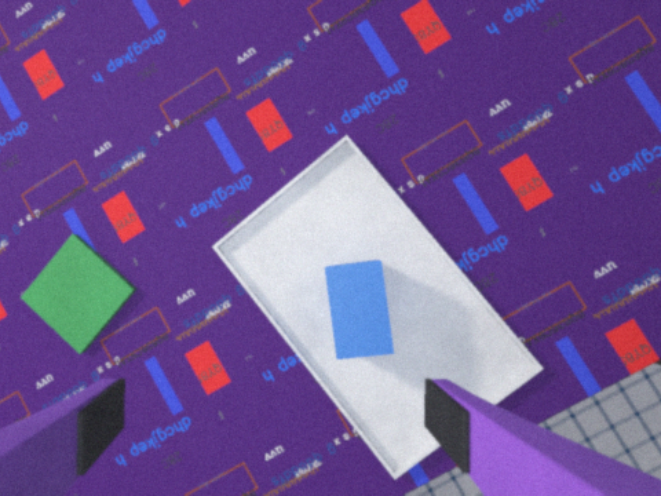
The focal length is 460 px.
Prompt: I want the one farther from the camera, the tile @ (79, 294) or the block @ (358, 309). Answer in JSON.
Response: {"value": "tile"}

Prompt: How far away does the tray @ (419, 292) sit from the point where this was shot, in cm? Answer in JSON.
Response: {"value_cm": 43.0}

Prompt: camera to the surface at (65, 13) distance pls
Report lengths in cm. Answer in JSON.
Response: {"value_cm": 44.7}

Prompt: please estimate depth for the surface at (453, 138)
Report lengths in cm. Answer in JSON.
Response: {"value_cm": 43.6}

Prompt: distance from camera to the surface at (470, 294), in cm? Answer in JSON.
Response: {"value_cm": 42.9}

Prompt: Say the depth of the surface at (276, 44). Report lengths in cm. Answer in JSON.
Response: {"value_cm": 44.1}

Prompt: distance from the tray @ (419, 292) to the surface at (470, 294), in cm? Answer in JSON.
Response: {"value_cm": 4.5}

